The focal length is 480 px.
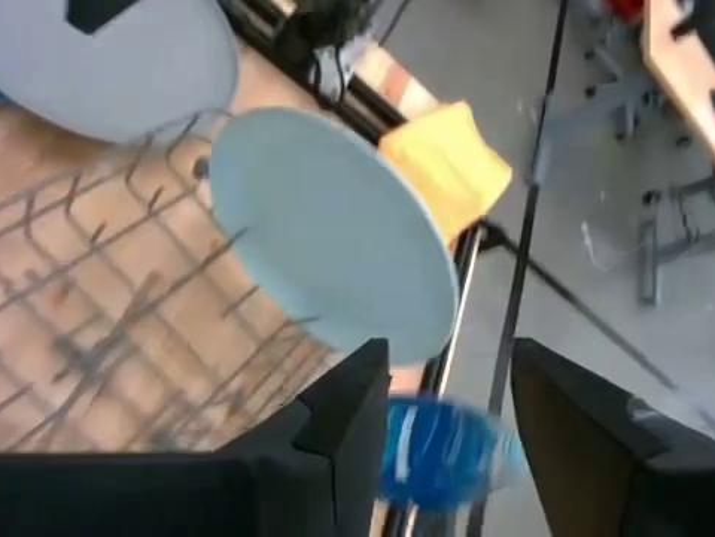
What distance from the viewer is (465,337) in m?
1.763

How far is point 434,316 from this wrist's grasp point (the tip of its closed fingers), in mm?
282

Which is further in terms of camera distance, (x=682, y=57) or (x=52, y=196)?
(x=682, y=57)

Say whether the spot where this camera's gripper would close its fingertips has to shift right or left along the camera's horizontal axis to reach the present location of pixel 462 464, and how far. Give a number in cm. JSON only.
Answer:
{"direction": "right", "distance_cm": 6.3}

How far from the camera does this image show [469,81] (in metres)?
2.199

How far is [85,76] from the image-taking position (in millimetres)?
519

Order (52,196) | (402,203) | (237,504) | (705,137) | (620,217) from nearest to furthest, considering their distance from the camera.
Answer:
(237,504)
(402,203)
(52,196)
(705,137)
(620,217)

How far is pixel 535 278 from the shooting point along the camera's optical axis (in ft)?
6.851

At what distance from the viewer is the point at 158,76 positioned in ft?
1.837

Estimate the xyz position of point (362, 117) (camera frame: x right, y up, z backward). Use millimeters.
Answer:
(9, 222, -708)

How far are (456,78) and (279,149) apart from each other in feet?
6.554

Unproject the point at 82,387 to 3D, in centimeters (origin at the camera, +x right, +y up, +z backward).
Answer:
(-23.7, -10.3, -44.1)

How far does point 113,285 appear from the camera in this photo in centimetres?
48.0

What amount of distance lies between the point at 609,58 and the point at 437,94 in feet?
5.758

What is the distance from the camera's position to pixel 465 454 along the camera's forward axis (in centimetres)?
37.9

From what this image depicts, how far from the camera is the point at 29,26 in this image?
506mm

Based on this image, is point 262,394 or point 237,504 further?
point 262,394

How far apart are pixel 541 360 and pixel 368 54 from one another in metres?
0.768

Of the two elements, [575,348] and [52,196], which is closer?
[52,196]

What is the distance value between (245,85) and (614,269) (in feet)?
7.940

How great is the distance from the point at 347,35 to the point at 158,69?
0.758ft

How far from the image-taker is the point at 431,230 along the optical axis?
0.343 meters

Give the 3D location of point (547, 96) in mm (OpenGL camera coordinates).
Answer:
(1037, 939, -2526)

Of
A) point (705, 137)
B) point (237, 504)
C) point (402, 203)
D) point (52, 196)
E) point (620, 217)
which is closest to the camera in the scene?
point (237, 504)

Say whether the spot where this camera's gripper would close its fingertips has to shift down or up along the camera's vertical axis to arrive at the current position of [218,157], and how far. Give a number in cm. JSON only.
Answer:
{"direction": "up", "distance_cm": 11.4}

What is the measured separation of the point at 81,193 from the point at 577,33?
10.924 feet

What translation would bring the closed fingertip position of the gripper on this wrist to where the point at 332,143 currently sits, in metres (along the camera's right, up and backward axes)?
(-0.038, 0.108, -0.241)
